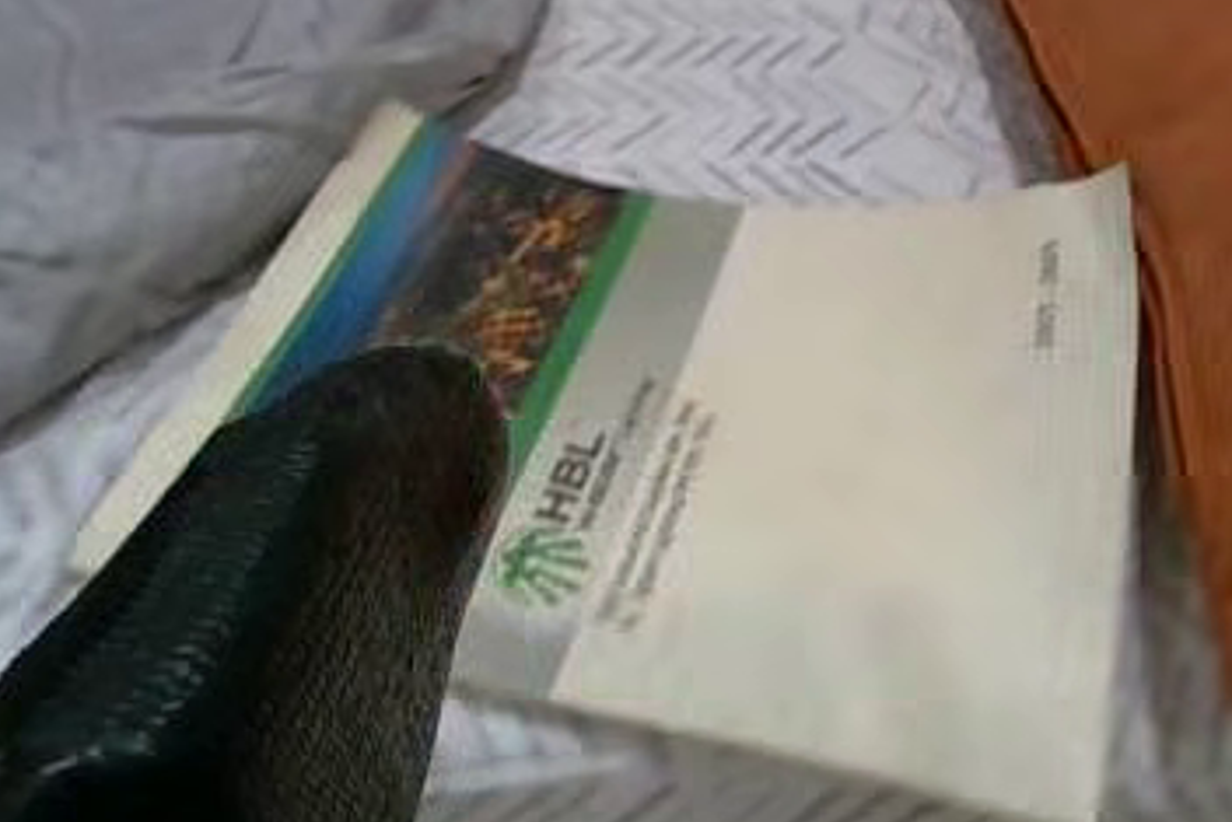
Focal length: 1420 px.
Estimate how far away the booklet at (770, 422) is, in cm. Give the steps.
Physical size ≈ 27.9 cm
Opposite edges: (251, 299), (1129, 508)
Size in the image = √((1129 − 251)² + (508 − 299)²) = 903 px
Distance from the camera = focal length × physical size ÷ size in the image = 1420 × 27.9 ÷ 903 = 43.9 cm
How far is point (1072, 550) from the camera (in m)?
0.403
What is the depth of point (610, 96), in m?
0.580
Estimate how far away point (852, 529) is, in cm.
40.9
